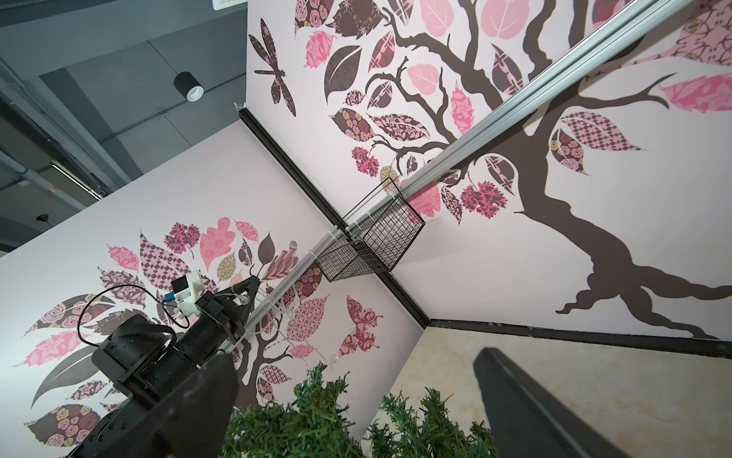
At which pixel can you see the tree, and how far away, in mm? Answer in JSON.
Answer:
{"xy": [317, 416], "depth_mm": 197}

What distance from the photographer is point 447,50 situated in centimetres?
39.9

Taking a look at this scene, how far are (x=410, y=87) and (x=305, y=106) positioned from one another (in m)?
0.318

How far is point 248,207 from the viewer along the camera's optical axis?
0.825 metres

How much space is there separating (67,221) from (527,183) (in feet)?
3.429

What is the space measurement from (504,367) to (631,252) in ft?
1.634

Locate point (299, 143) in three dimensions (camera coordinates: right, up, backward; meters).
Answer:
(-0.180, 0.224, -0.799)

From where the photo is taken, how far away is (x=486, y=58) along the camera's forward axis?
37.4 cm

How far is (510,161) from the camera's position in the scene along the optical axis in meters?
0.440

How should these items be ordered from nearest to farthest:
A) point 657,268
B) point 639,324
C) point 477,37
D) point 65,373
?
point 477,37 < point 657,268 < point 639,324 < point 65,373

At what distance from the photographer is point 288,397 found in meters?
0.741

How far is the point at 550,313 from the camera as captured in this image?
0.559m

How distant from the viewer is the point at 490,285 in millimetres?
640

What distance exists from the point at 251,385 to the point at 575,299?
80.8 cm

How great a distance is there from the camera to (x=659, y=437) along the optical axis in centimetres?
33.3

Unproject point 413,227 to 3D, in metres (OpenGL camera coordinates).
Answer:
(0.150, -0.017, -0.677)

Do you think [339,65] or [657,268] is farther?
[339,65]

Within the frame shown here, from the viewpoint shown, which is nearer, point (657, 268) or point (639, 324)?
point (657, 268)
